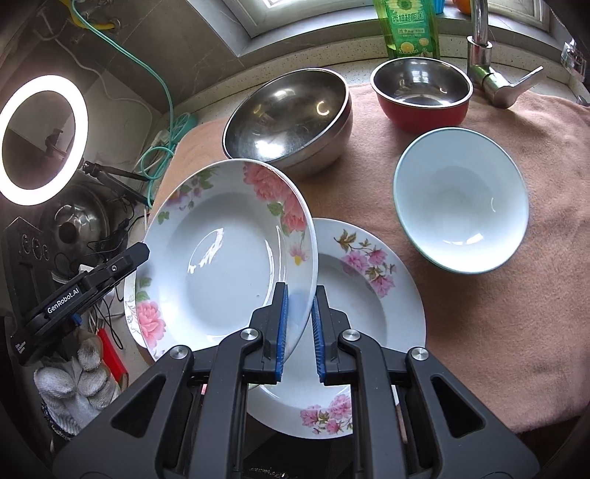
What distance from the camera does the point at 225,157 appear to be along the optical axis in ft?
1.08

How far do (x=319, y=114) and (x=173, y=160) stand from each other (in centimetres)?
33.0

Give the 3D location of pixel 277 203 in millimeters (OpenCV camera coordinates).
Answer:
(-13, -20, 151)

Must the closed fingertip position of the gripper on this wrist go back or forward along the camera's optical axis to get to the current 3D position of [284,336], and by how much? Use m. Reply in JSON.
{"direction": "back", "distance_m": 0.045}

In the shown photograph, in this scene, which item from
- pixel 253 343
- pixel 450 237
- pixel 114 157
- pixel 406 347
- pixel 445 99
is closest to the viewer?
pixel 253 343

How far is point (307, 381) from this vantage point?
16.9cm

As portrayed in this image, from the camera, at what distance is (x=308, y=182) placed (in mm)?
246

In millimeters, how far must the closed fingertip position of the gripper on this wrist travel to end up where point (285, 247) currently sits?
31

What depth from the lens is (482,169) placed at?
0.427 feet

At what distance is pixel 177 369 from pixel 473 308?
8.11 inches

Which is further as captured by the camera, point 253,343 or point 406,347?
point 406,347

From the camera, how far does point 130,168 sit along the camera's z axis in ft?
1.66

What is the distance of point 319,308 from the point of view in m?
0.10

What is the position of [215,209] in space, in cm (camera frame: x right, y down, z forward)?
(-6.9, -2.1, 18.7)

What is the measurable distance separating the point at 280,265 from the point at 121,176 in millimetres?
537

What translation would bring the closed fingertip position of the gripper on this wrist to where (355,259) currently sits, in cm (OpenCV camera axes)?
(4.6, -1.5, 4.9)

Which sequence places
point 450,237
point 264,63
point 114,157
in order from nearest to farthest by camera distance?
point 450,237, point 264,63, point 114,157

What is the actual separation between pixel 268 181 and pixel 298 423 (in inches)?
7.96

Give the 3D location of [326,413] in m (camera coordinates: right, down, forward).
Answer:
(0.025, 0.150, 0.144)

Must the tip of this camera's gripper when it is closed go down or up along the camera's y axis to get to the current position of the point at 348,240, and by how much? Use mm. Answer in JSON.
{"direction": "up", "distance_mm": 31}

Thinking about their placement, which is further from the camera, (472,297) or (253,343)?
(472,297)

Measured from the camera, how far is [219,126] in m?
0.38

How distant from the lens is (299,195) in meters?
0.13

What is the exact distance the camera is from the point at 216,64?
39.7 cm

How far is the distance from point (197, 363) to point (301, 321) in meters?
0.06

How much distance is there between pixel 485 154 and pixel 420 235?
3.50 inches

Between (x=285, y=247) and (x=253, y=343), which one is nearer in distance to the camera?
(x=253, y=343)
